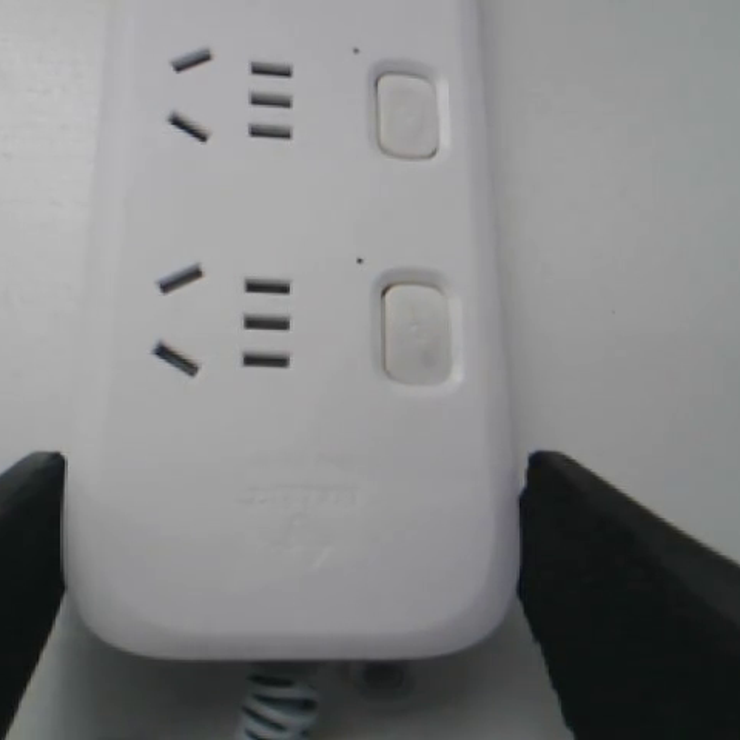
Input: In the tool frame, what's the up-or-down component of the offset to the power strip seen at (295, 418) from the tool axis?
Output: up: 20mm
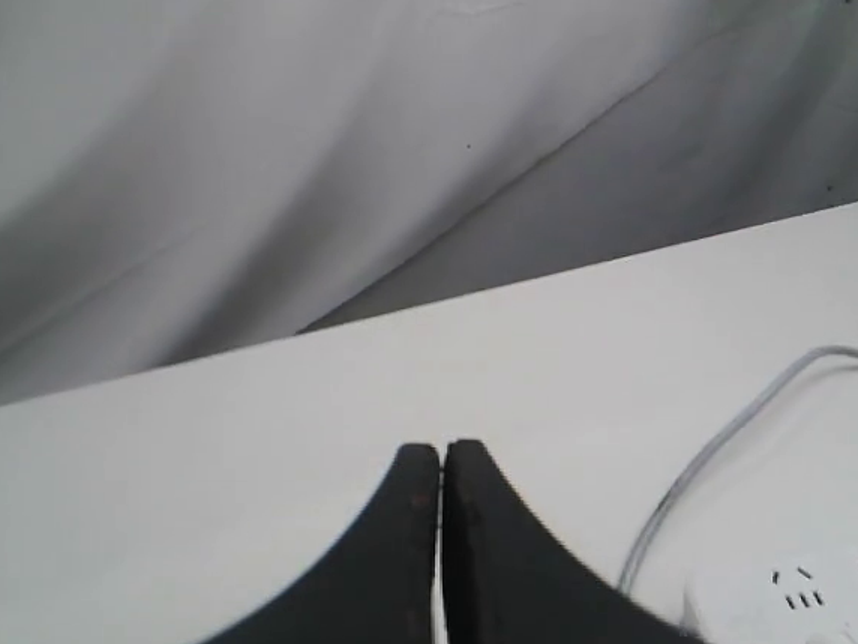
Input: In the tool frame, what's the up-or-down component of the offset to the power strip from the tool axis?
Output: down: 164mm
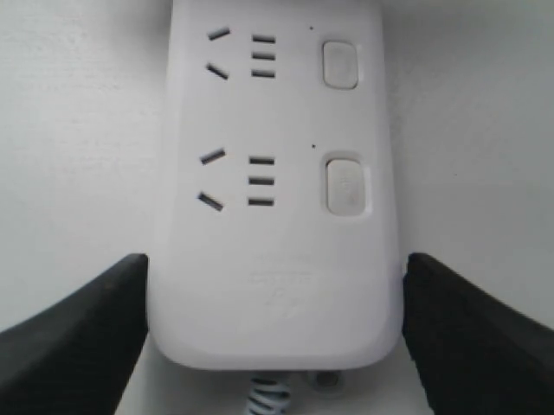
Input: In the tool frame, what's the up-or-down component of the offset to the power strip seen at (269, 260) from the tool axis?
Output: up: 14mm
